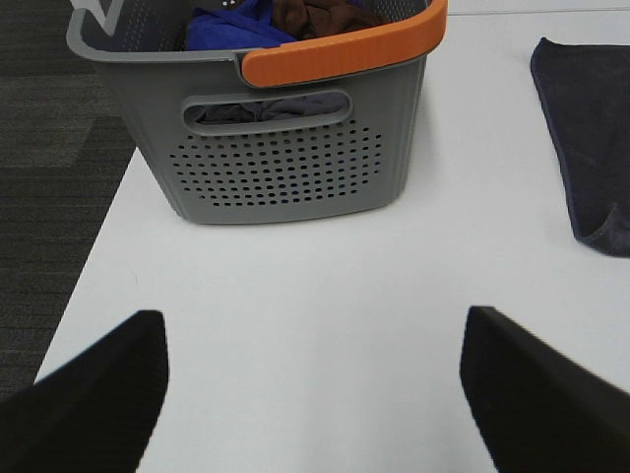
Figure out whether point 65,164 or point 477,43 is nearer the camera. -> point 477,43
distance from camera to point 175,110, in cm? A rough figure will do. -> 34cm
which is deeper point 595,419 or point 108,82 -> point 108,82
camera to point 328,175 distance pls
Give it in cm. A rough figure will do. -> 41cm
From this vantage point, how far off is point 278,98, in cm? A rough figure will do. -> 33cm
